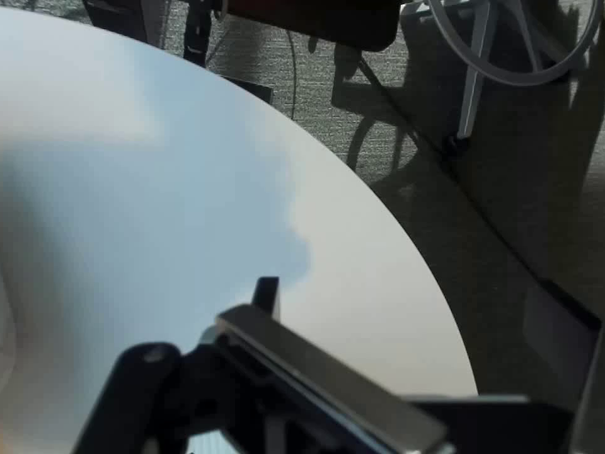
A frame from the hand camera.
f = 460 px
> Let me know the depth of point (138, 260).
0.43 meters.
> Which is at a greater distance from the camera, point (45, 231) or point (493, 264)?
Point (493, 264).
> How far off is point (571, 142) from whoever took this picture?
1.47 meters.
